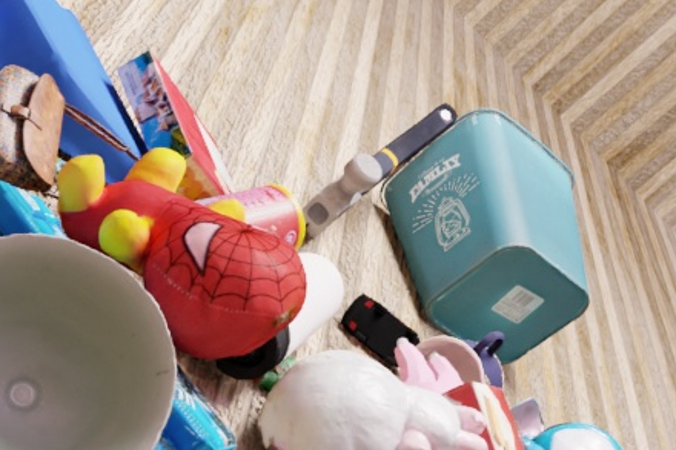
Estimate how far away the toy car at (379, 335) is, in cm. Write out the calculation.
Edge pixels: (356, 297), (417, 345)
True size ≈ 7.7 cm
Apparent size = √((417 - 356)² + (345 - 297)²) = 78 px
Focal length ≈ 1410 px
Distance = focal length × true size / apparent size = 1410 × 7.7 / 78 = 139.2 cm
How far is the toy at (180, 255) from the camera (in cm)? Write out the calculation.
Edge pixels: (74, 156), (259, 348)
True size ≈ 20.1 cm
Apparent size = √((259 - 74)² + (348 - 156)²) = 267 px
Distance = focal length × true size / apparent size = 1410 × 20.1 / 267 = 106.1 cm
